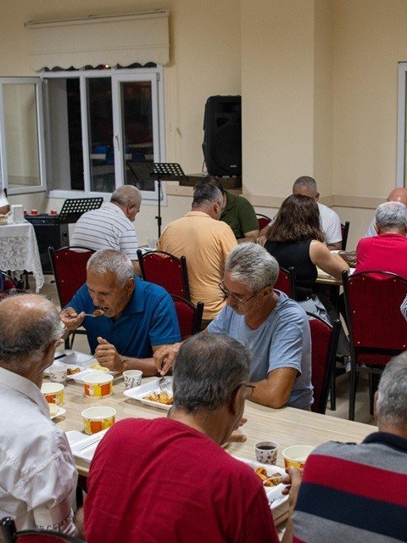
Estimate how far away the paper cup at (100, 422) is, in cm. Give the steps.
Edge pixels: (81, 414), (116, 414)
True size: about 11.8 cm
Size in pixels = 116 - 81 = 35 px
Focal length: about 880 px
Depth = focal length * true size / size in pixels = 880 * 11.8 / 35 = 296.7 cm
